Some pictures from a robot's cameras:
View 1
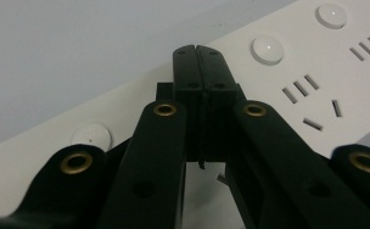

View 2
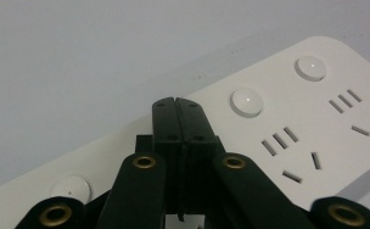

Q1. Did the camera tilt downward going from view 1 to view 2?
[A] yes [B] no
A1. [B] no

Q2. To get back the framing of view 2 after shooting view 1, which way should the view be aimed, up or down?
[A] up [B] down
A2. [A] up

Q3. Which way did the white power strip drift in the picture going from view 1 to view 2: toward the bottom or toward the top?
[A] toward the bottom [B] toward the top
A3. [A] toward the bottom

